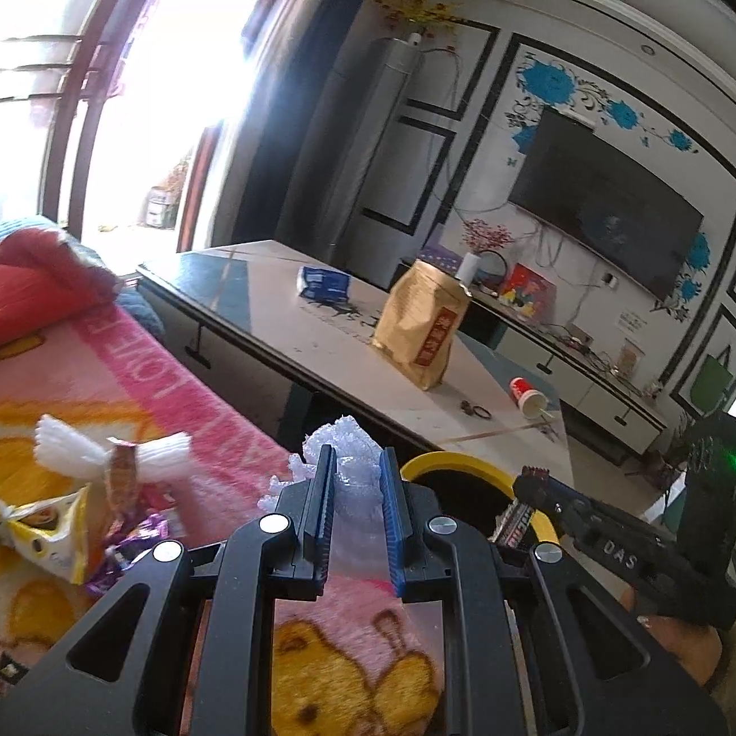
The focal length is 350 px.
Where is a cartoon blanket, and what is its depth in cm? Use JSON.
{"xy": [349, 668], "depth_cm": 17.2}
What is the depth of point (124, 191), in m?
1.869
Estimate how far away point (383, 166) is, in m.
2.089
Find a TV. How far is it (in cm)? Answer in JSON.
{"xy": [576, 182], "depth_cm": 156.6}
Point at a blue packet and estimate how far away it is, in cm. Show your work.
Pixel: (318, 285)
Edge pixels: (297, 281), (348, 288)
Span in pixels = sqrt((348 - 297)^2 + (288 - 281)^2) = 51 px
Real span: about 15.3 cm
Distance from the camera = focal length * real span / span in pixels = 350 * 15.3 / 51 = 105.0 cm
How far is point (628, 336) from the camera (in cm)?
177.0
